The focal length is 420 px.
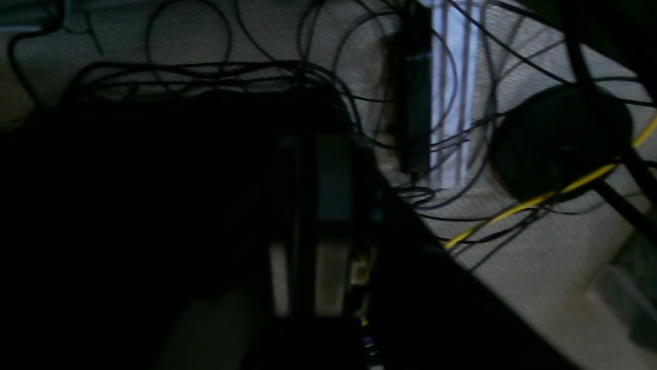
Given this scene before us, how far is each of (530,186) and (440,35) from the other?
33.8 centimetres

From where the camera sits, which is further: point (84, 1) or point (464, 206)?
point (464, 206)

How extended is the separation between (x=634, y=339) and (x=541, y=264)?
8.35 inches

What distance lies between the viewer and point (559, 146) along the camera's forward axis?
27.63 inches

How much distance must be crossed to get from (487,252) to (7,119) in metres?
0.913

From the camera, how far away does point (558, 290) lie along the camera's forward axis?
0.931 metres

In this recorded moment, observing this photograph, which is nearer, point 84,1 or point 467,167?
point 84,1

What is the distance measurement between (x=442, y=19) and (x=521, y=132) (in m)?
0.254

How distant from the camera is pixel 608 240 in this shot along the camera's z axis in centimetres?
85.8

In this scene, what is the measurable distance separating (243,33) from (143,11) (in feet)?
0.469

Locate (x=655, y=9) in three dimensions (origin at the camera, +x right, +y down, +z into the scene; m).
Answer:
(0.135, -0.072, 0.175)

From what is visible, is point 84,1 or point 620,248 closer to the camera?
point 84,1

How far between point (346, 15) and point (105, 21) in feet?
1.140

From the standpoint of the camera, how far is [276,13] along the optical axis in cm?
60.0

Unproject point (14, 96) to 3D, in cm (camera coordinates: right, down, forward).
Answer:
(-49.8, -13.9, 64.7)

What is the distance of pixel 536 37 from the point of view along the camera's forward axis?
0.629 m

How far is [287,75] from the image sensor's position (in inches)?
25.39

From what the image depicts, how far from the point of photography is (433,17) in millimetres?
550

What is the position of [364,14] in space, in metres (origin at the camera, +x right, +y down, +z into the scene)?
(0.052, -0.244, 0.603)

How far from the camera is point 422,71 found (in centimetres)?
58.1

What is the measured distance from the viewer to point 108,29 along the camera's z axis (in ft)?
1.974
